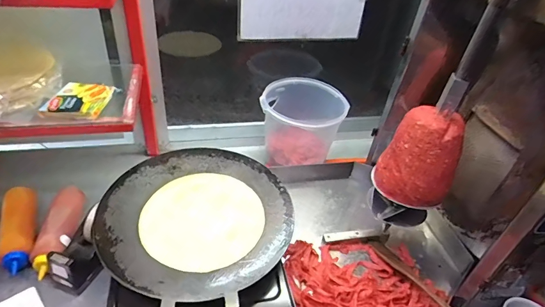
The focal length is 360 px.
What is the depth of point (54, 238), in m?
0.684
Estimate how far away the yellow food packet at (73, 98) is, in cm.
65.3
